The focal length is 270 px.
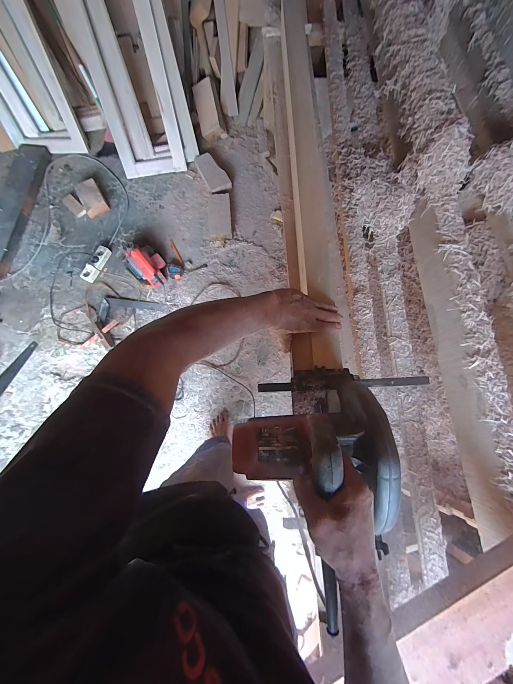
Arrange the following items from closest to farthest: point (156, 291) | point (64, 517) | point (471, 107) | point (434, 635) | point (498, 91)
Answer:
point (64, 517), point (434, 635), point (498, 91), point (471, 107), point (156, 291)

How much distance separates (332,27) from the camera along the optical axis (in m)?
1.004

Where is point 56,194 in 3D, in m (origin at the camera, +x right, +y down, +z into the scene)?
(-1.147, -0.842, 1.570)

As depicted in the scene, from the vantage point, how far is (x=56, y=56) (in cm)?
149.8

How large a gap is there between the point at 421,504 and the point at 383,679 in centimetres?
49.0

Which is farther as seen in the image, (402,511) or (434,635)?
(402,511)

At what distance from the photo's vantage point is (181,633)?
17.3 centimetres

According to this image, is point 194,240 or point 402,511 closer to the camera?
point 402,511

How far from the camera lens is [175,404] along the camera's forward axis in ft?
4.265

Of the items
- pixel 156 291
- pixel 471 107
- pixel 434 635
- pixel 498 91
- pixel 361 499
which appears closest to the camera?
pixel 361 499

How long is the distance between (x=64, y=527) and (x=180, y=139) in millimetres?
1838

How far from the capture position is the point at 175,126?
1477 mm

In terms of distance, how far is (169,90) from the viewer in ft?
4.532

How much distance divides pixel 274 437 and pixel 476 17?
1.470 meters

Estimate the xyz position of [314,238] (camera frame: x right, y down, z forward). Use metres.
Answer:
(0.130, -0.231, 0.614)

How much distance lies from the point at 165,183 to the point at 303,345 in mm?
1529

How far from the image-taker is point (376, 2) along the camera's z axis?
910mm

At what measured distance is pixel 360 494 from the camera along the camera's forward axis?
30.4 centimetres

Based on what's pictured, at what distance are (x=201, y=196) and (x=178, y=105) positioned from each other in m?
0.436

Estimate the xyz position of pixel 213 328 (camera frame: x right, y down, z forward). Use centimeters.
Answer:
(-5.2, -1.6, 33.0)

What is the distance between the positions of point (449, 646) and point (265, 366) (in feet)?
3.269

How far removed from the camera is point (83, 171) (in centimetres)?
160.5

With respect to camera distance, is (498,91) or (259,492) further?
(259,492)
